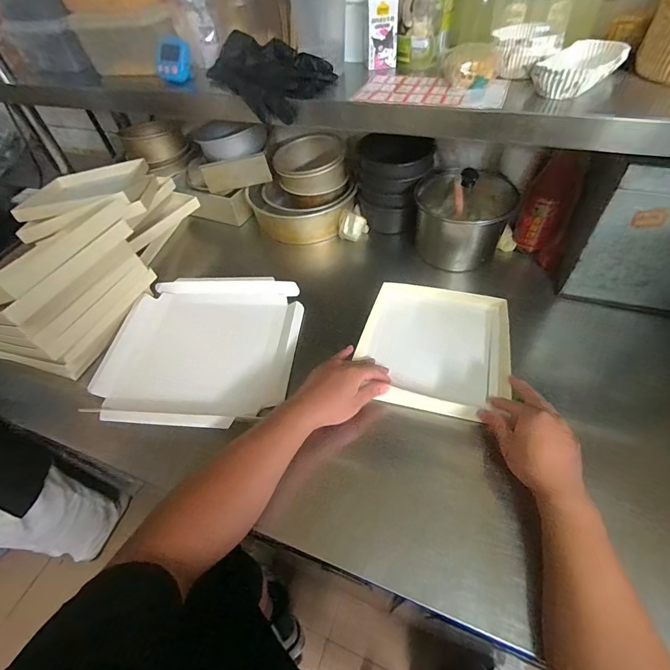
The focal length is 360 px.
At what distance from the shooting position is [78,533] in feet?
3.371

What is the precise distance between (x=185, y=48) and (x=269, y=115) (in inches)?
7.30

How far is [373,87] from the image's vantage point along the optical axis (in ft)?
1.788

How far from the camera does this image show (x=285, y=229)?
2.668 feet

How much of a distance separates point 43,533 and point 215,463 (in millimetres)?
878

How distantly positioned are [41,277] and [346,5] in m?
0.601

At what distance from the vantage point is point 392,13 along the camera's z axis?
21.64 inches

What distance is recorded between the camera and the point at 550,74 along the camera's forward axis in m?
0.454

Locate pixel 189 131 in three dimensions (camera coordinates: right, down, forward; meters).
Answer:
(-0.404, -0.562, 1.009)

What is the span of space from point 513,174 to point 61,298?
81.5 centimetres

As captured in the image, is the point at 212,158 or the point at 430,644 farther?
the point at 430,644

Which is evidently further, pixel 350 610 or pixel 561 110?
pixel 350 610

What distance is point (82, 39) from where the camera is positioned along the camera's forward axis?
635mm

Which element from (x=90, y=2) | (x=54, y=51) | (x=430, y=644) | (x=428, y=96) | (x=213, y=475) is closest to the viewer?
(x=213, y=475)

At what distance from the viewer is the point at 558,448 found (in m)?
0.424

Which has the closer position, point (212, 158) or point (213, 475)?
point (213, 475)

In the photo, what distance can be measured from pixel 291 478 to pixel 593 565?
364 millimetres

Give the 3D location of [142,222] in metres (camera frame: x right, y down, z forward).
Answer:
(-0.430, -0.252, 0.815)

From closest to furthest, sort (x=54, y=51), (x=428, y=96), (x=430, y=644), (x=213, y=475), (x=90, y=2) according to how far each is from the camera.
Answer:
(x=213, y=475), (x=428, y=96), (x=90, y=2), (x=54, y=51), (x=430, y=644)

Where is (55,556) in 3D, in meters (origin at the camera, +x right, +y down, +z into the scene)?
(-0.868, 0.687, 1.132)

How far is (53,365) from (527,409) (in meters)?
0.706

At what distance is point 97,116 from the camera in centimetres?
97.6

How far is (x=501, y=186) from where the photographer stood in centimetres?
73.6
